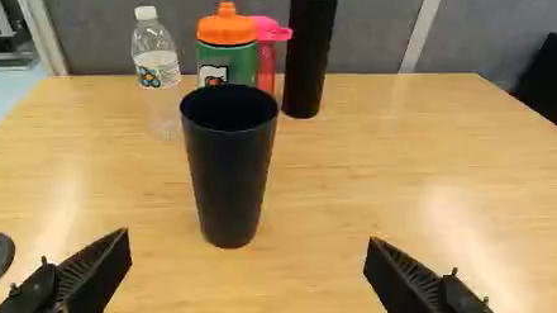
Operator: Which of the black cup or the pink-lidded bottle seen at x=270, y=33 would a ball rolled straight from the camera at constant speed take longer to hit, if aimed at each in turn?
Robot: the pink-lidded bottle
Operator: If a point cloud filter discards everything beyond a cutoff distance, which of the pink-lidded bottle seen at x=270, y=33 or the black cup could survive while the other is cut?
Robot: the black cup
